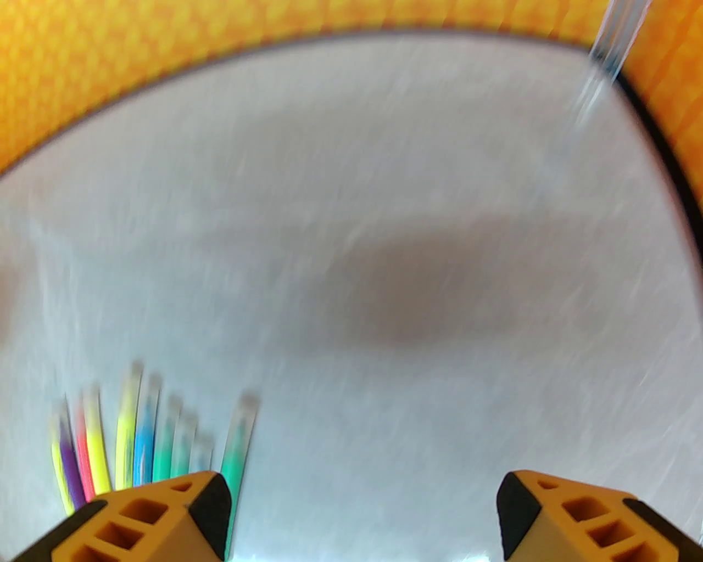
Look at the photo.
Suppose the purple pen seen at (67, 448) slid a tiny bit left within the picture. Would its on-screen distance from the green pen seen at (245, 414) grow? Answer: yes
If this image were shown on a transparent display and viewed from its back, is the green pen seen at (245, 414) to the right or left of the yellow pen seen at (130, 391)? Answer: left
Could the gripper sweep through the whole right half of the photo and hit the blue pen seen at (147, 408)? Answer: no
